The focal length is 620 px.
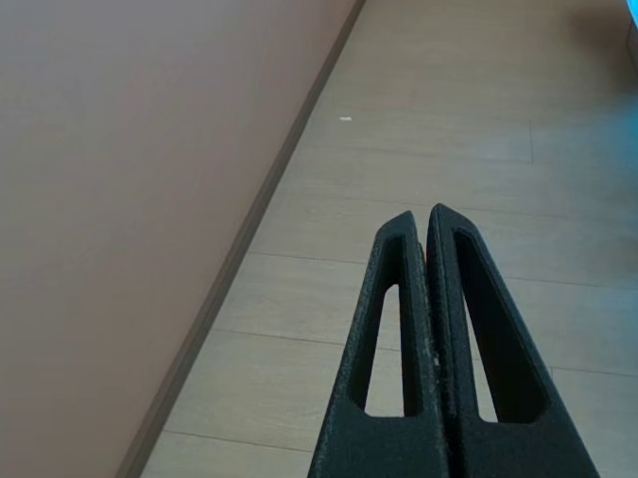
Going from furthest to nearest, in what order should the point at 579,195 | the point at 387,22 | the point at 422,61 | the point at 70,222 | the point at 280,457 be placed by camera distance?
the point at 387,22 → the point at 422,61 → the point at 579,195 → the point at 280,457 → the point at 70,222

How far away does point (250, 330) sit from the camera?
3.443ft

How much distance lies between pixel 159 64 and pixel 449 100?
38.77 inches

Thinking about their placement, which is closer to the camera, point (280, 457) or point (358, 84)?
point (280, 457)

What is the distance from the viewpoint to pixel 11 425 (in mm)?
617

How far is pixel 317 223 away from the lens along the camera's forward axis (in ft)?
4.138

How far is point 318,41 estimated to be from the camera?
164.5 cm

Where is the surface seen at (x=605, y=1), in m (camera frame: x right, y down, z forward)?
(1.034, -0.858, 2.163)

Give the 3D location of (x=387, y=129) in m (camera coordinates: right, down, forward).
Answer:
(0.173, -0.271, 1.540)

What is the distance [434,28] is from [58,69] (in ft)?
5.292

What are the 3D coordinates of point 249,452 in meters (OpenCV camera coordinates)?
(-0.097, 0.302, 0.869)

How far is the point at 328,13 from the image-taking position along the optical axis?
174.1 centimetres

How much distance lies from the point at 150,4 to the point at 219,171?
1.056 feet

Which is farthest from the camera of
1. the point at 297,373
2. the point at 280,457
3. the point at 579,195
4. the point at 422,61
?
the point at 422,61

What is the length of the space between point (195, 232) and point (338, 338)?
0.950 feet

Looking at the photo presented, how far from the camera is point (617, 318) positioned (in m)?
1.014

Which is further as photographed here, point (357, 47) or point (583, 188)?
point (357, 47)

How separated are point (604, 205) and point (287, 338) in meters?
0.729

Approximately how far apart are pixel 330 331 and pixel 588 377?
419 millimetres

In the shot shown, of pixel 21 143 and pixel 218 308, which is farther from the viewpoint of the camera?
pixel 218 308

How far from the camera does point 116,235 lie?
77.7 cm

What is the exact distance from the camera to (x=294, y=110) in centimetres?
147.4

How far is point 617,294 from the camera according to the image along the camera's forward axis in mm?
1058
